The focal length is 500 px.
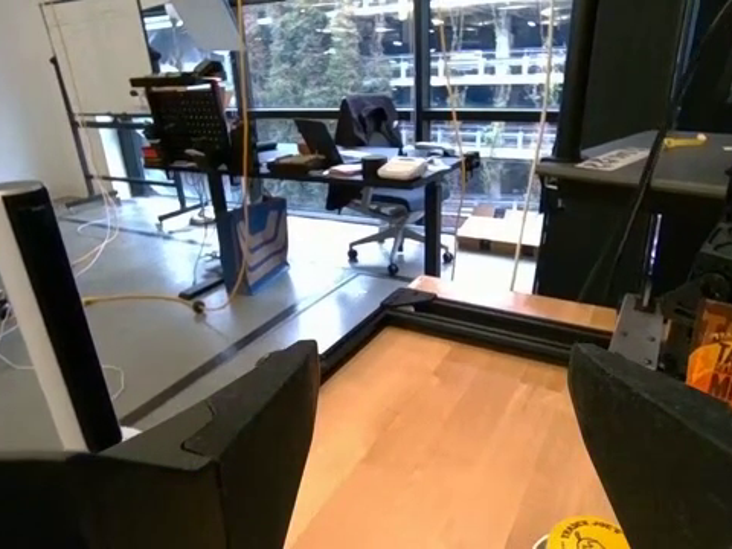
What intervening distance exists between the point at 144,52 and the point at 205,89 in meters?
2.12

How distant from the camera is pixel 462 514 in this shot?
15.10 inches

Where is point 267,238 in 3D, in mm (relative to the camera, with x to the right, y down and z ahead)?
(-587, -214, 3001)

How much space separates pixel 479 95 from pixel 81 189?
12.392 ft

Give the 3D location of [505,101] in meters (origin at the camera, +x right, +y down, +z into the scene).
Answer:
(0.933, -1.154, 3.259)

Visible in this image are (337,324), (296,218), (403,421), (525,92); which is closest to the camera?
(403,421)

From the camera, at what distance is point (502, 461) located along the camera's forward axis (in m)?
0.43

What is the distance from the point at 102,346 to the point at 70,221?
2525 mm

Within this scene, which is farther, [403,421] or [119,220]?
[119,220]

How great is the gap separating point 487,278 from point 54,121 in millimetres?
4059

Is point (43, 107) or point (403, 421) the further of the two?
point (43, 107)

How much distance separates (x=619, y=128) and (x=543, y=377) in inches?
46.94

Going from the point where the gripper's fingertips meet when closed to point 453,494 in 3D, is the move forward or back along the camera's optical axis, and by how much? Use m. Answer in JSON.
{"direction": "forward", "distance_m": 0.293}

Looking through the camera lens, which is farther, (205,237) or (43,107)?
(43,107)

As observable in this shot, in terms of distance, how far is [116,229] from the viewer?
4191mm

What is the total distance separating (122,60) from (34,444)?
10.485 ft

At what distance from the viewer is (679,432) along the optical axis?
0.222 ft

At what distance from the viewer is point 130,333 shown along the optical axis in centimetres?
255.7

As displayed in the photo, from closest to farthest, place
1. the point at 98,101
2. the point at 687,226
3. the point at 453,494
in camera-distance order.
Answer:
1. the point at 453,494
2. the point at 687,226
3. the point at 98,101

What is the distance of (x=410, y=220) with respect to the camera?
10.374 feet

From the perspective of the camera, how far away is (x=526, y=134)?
3.26 m

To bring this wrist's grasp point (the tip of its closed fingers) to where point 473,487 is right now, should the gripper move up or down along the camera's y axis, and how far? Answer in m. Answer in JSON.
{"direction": "down", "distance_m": 0.159}

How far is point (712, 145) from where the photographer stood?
3.318 ft

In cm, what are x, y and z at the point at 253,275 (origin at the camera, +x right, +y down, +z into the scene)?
(-65.2, 0.6, 292.4)

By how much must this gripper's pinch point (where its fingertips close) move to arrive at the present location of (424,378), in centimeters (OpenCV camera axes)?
(5.2, 9.8, 44.5)

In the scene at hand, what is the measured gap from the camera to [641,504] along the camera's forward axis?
0.08 metres

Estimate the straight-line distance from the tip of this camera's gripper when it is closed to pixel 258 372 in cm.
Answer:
4.0
